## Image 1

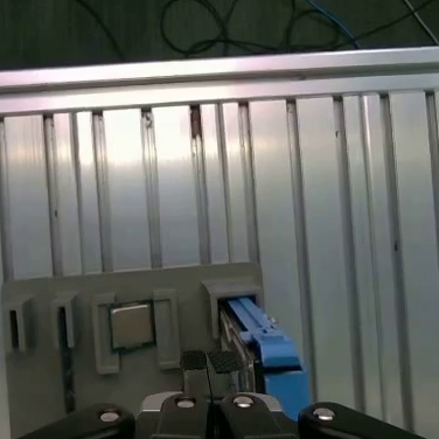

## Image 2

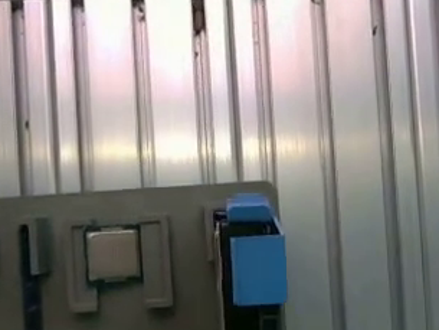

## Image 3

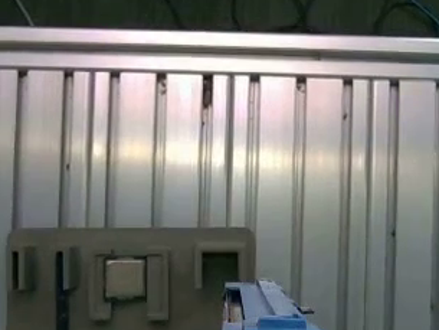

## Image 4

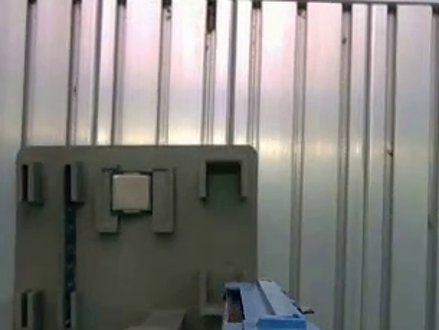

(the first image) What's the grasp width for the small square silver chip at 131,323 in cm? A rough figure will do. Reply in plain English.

It's about 3 centimetres across.

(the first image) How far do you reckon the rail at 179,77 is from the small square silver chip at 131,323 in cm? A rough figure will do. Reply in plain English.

About 20 centimetres, straight-line.

